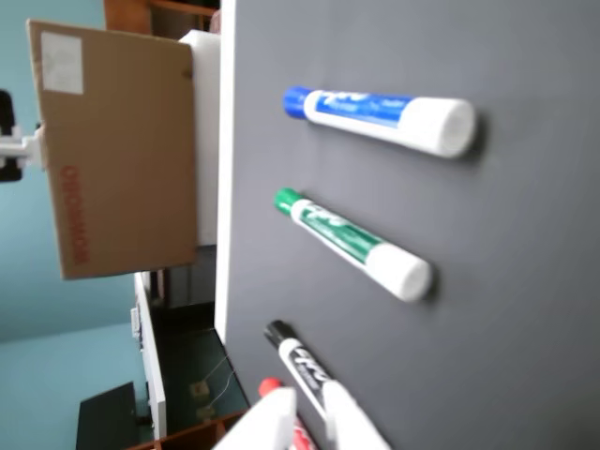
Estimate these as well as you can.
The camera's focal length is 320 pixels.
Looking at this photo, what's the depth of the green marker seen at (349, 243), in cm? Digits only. 15.4
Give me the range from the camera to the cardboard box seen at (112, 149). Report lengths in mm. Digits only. 560
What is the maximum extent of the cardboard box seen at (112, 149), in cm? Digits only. 41.7
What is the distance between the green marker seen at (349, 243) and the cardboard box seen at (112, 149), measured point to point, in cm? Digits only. 55.1
